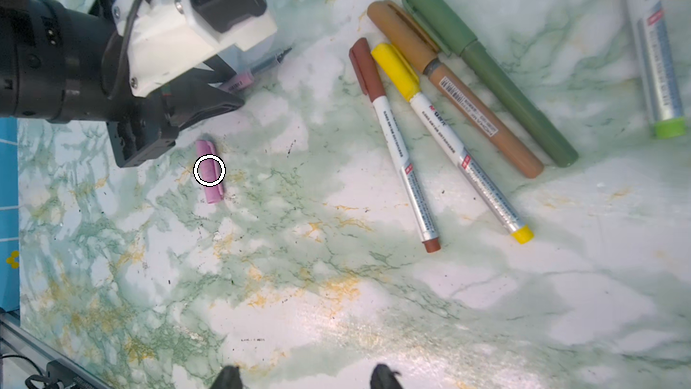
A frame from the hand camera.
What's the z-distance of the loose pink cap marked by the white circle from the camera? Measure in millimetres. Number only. 292
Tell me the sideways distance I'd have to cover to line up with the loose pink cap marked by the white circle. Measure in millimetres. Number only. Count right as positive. -83
